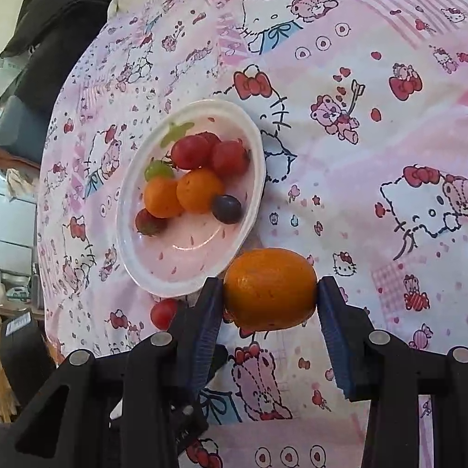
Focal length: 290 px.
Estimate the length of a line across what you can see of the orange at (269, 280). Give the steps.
True size ≈ 3.8 cm
Opposite edges: (268, 247), (272, 331)
Size in the image = √((272 - 268)² + (331 - 247)²) = 84 px
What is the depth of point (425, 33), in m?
0.169
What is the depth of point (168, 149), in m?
0.311
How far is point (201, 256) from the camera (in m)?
0.257
